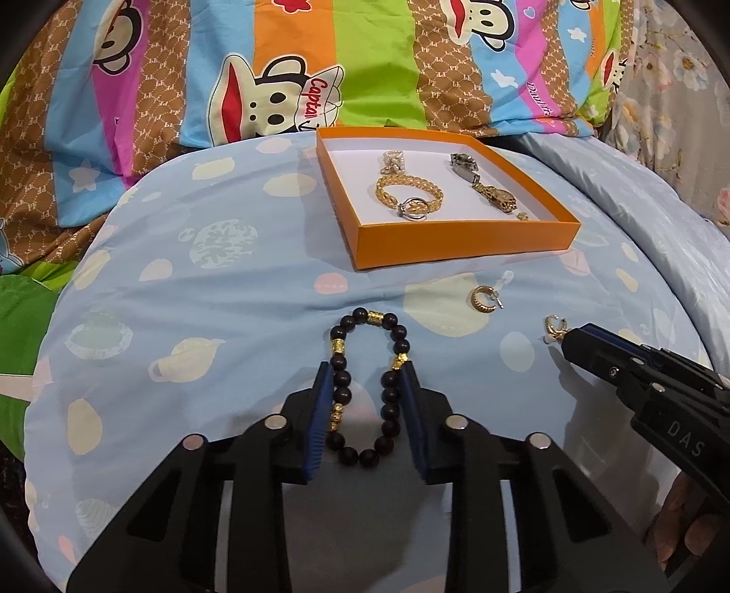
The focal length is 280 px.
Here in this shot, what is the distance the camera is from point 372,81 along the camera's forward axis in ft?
1.176

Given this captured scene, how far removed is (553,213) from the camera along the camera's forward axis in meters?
0.219

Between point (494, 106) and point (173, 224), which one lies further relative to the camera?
point (494, 106)

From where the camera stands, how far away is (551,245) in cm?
19.9

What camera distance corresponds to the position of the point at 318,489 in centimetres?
9.1

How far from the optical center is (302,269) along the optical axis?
0.547 ft

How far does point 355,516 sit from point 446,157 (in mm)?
368

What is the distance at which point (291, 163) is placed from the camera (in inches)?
10.35

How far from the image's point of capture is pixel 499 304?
6.23 inches

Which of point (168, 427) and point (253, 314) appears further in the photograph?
point (253, 314)

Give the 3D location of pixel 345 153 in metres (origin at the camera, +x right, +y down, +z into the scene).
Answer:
(-0.022, -0.162, 0.288)

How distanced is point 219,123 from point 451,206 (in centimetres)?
35.2

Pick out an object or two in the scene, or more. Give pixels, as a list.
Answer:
- bracelet (367, 388)

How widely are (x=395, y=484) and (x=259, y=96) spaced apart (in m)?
0.453

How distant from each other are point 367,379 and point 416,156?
0.280 metres

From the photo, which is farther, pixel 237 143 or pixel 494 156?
pixel 237 143

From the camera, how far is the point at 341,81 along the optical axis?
0.347 meters

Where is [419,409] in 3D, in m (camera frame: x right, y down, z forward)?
(0.018, 0.037, 0.085)
